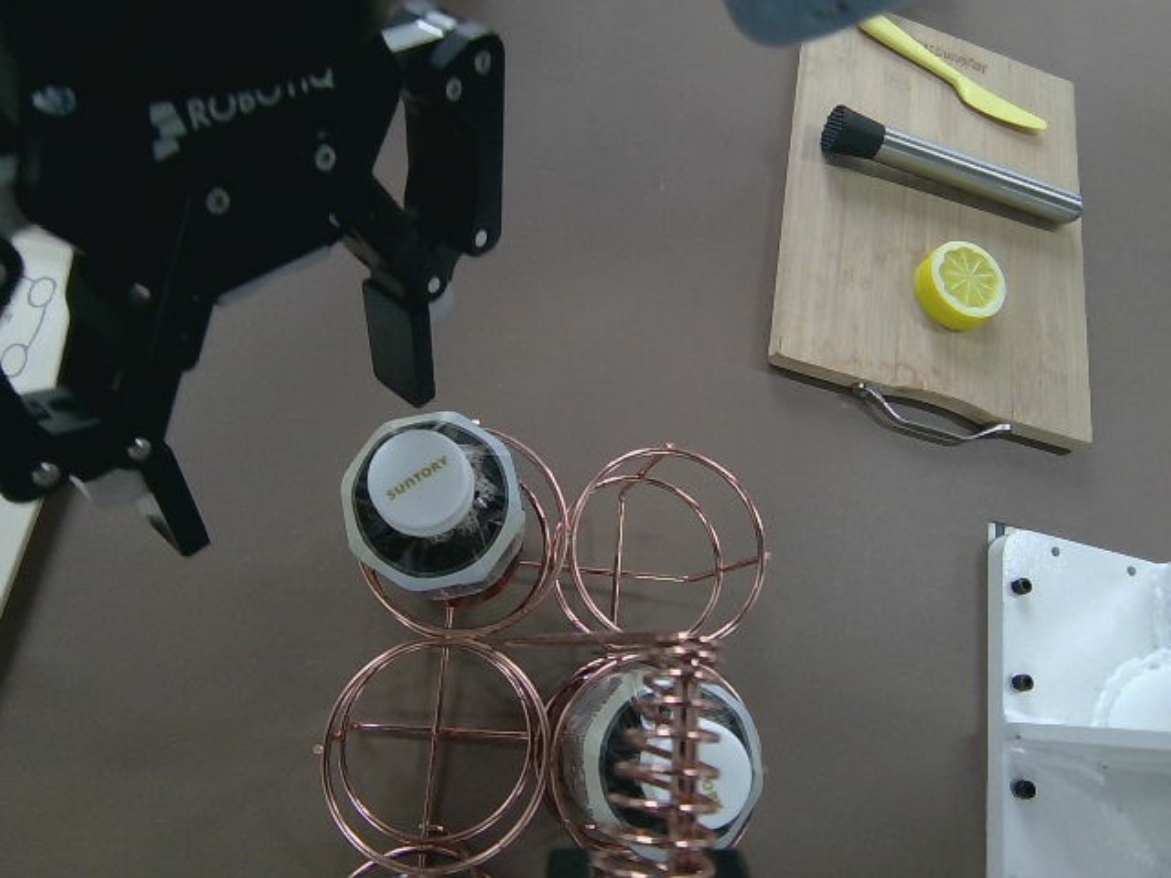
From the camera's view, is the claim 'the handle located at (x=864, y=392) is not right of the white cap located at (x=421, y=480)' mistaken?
yes
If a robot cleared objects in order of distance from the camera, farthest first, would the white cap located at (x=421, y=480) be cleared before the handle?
no
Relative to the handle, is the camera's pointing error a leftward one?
yes
